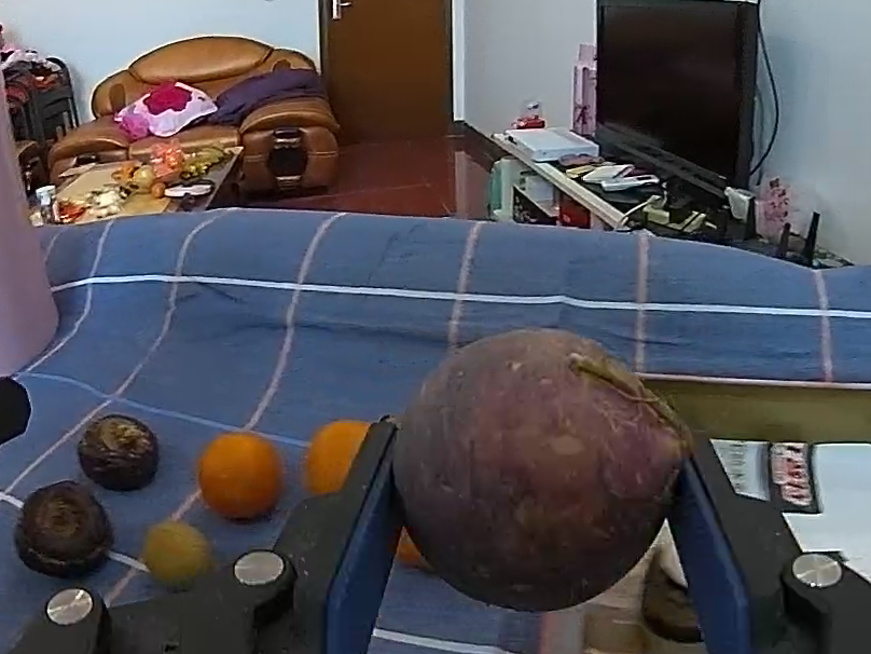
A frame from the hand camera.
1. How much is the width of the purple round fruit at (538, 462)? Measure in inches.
approx. 1.7 in
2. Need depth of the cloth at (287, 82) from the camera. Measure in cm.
approx. 330.6 cm
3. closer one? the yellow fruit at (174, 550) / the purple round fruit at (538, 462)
the purple round fruit
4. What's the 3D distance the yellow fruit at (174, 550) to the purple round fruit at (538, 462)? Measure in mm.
approx. 176 mm
